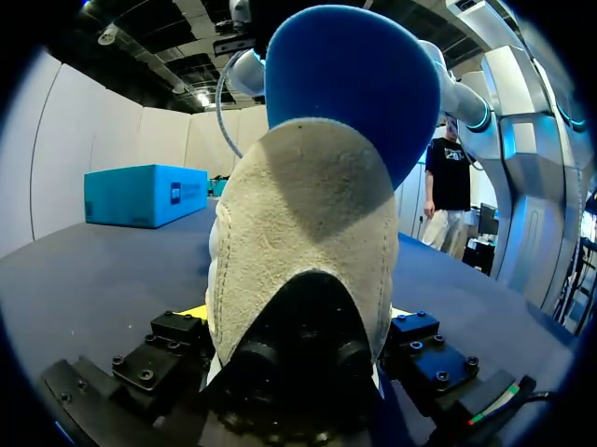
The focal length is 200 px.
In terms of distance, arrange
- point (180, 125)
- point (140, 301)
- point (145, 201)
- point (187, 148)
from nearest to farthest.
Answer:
point (140, 301) < point (145, 201) < point (180, 125) < point (187, 148)

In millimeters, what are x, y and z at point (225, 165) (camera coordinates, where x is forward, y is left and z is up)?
(2389, 941, 826)

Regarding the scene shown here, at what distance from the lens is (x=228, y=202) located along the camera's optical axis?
66 mm

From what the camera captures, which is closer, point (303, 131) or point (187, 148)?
point (303, 131)

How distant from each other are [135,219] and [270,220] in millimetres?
452

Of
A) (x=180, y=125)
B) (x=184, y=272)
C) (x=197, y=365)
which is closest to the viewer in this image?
(x=197, y=365)

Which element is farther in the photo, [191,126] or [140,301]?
[191,126]

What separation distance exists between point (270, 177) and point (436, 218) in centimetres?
156.5

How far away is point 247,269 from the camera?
0.202 feet

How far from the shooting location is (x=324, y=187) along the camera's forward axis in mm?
61

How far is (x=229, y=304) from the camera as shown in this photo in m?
0.060

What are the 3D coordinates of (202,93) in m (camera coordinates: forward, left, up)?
(3.721, 2.378, 3.412)

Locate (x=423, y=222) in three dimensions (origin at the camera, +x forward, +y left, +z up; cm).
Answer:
(212.3, -159.3, 7.3)

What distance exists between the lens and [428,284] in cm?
21.3

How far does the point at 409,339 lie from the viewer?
6.2 cm

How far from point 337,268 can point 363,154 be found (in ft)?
0.131

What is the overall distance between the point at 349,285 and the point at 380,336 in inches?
1.14

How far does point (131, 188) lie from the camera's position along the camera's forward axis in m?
0.319

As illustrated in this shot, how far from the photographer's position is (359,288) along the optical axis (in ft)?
0.202

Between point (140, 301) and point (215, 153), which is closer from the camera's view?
point (140, 301)

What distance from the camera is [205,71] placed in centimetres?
312.2

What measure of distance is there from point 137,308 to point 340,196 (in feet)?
0.592

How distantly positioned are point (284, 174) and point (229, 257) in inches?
1.30
